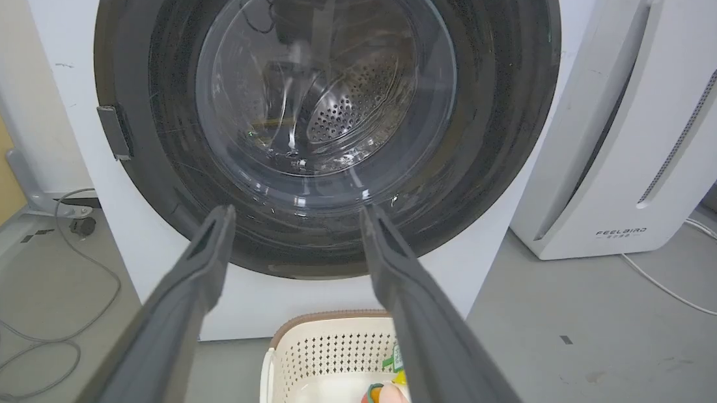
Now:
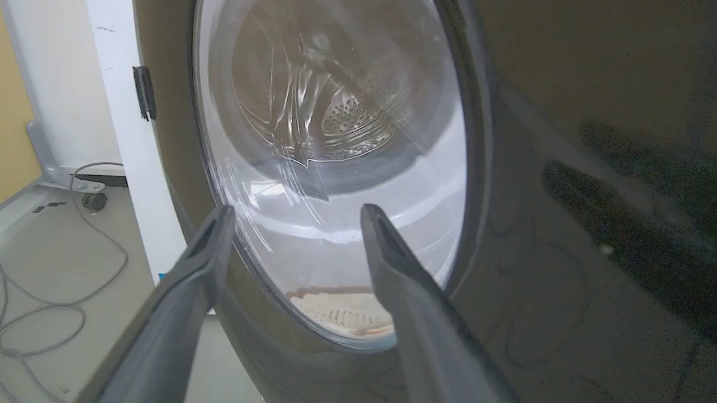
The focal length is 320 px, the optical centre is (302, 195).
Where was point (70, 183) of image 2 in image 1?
[55, 210]
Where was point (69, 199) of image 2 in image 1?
[55, 227]
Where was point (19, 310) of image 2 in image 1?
[12, 350]
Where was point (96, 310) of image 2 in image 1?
[91, 343]
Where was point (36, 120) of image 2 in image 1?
[15, 148]
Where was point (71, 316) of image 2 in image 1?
[66, 352]
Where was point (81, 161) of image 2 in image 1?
[67, 187]
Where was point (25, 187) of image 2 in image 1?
[11, 217]
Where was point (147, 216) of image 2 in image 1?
[131, 251]
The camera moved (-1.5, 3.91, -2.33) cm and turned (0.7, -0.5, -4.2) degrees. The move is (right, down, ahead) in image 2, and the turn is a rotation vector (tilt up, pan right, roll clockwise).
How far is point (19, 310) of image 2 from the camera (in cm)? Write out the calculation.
Same point in image 1: (12, 350)
Lens distortion: too large to triangulate
Depth by eye ≈ 66.1 cm
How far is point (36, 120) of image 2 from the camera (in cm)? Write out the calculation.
Same point in image 1: (15, 148)
Lens distortion: too large to triangulate
Depth by eye ≈ 91.8 cm
